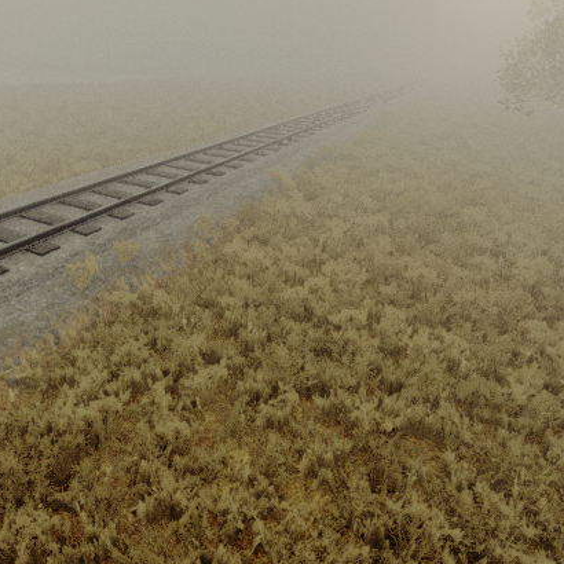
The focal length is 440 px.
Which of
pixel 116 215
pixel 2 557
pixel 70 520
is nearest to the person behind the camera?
pixel 2 557

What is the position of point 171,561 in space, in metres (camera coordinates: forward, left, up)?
(4.09, 0.99, -2.39)

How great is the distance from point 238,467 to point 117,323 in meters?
2.83

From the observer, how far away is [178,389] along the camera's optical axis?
20.1 feet

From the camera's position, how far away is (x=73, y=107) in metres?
25.4

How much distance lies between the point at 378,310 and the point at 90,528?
528cm

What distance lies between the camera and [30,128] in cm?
1842

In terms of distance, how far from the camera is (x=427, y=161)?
58.9 ft

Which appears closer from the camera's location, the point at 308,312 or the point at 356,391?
the point at 356,391

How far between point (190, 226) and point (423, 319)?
17.0 ft

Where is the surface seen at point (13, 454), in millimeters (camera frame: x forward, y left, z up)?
(4629, 2840, -1791)

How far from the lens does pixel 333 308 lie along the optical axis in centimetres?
738

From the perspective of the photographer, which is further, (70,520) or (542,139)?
(542,139)

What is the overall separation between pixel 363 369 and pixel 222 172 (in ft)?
28.6

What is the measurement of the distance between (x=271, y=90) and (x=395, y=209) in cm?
3403

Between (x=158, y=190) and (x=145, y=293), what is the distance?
4461 mm

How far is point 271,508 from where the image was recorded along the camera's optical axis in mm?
4755

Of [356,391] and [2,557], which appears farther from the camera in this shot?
[356,391]

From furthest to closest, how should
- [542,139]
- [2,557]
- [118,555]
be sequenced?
[542,139], [2,557], [118,555]

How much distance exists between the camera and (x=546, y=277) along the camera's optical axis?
32.2 ft

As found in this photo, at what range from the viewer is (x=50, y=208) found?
9.63m

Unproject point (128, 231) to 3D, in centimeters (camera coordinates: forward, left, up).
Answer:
(900, 327, 109)
